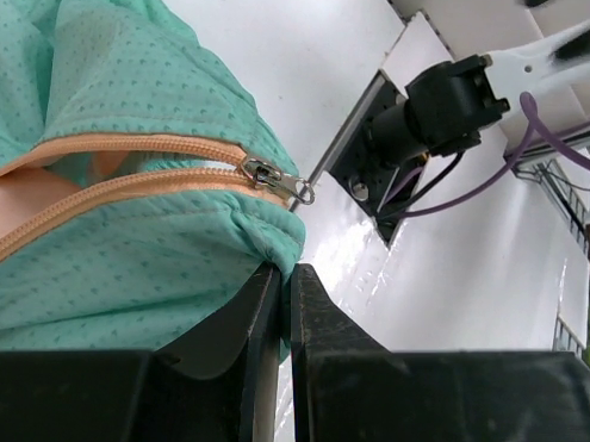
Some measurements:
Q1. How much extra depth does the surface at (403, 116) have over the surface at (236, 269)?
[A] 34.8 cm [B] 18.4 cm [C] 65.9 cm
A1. [A]

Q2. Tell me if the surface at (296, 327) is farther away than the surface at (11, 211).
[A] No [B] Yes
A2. [A]

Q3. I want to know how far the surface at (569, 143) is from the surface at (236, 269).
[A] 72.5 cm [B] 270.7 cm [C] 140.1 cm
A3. [A]

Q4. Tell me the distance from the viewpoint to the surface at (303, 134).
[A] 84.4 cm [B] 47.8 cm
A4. [B]

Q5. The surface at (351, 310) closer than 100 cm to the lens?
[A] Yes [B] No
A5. [A]

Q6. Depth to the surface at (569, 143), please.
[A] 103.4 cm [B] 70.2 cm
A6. [B]

